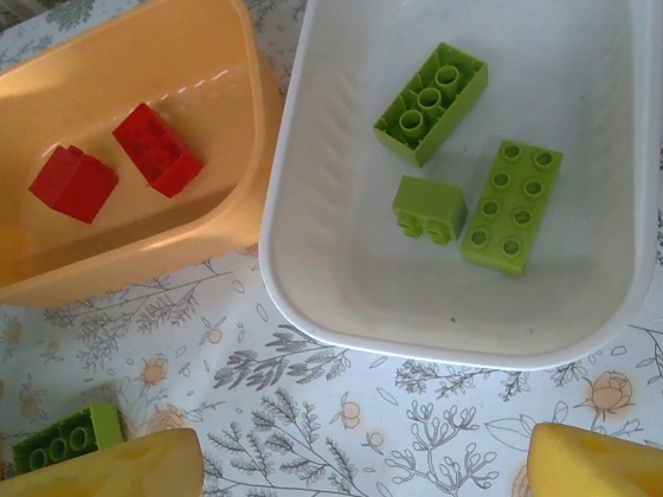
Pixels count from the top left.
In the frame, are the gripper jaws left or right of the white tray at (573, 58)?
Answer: left
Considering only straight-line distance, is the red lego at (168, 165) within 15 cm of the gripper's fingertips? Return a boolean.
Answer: False
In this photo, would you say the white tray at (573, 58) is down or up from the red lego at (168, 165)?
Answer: up
